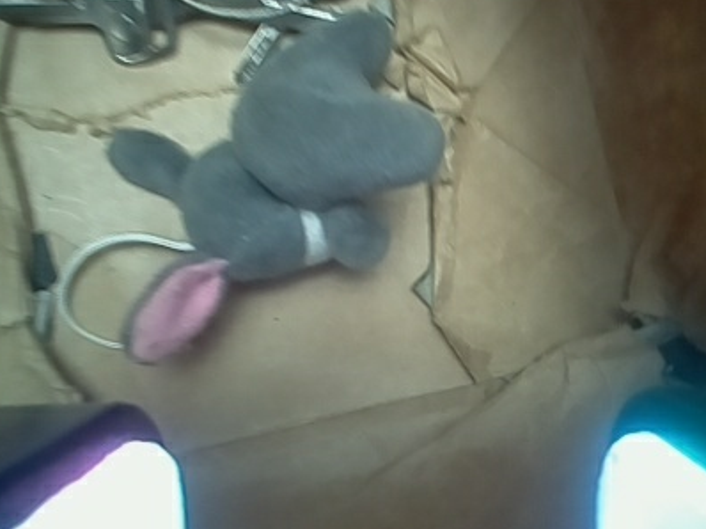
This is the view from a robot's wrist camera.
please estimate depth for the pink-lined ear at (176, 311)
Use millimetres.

135 millimetres

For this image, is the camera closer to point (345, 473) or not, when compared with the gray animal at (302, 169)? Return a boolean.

false

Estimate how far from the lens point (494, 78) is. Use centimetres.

16.0 centimetres

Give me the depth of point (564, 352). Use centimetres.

16.0 centimetres

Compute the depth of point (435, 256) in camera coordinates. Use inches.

6.3 inches

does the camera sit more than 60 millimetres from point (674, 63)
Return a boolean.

true

